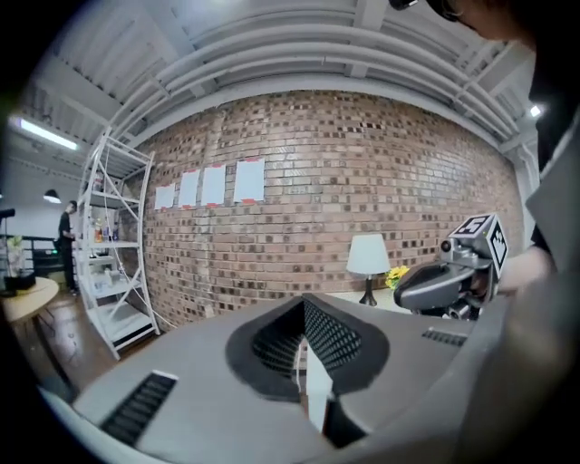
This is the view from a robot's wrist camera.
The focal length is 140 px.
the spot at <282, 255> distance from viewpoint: 82.2 centimetres
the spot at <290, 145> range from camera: 85.7 centimetres
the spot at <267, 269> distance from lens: 82.3 centimetres
